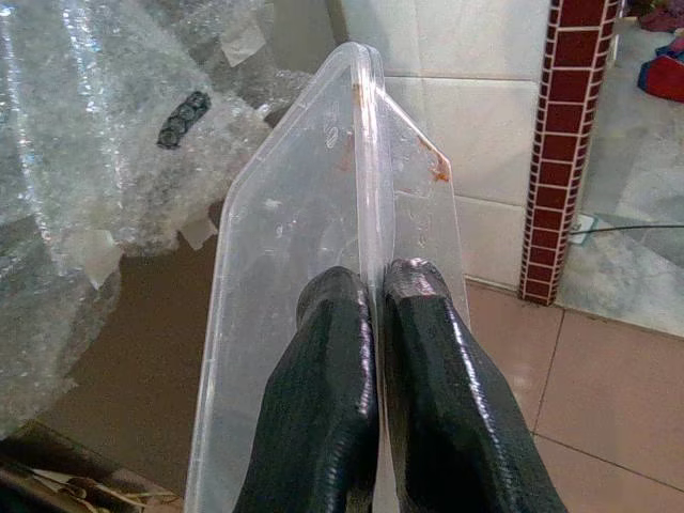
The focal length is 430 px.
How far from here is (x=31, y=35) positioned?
0.23 m

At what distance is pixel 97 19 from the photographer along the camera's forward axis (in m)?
0.24

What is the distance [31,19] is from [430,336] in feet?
0.90

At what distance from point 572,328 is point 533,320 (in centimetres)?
6.7

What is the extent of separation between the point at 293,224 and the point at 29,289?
0.694 feet

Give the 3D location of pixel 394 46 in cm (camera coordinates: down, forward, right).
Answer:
(-28.2, 59.5, 7.4)

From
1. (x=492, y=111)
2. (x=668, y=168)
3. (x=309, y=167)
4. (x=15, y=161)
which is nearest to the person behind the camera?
(x=309, y=167)

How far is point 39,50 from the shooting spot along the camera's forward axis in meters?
0.23

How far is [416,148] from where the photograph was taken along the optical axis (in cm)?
15.9

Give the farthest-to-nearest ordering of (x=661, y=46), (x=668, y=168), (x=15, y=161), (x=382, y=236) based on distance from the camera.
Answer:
(x=661, y=46)
(x=668, y=168)
(x=15, y=161)
(x=382, y=236)

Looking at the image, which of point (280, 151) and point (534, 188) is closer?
point (280, 151)

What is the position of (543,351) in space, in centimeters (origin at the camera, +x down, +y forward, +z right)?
(18.2, 78.5, 36.7)

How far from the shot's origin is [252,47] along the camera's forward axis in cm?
38.1

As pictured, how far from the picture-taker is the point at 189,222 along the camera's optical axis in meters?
0.33

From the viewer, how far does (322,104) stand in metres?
0.15

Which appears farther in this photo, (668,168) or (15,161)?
(668,168)

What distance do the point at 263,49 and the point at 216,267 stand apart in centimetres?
28.5

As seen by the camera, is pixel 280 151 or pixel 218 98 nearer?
pixel 280 151

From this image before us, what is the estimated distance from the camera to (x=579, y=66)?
1.640ft

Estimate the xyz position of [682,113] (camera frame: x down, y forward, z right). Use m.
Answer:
(-0.330, 1.039, 0.820)

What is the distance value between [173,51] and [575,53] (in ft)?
1.45

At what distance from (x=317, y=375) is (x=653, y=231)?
1018 millimetres

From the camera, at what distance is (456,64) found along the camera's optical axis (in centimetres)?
56.9
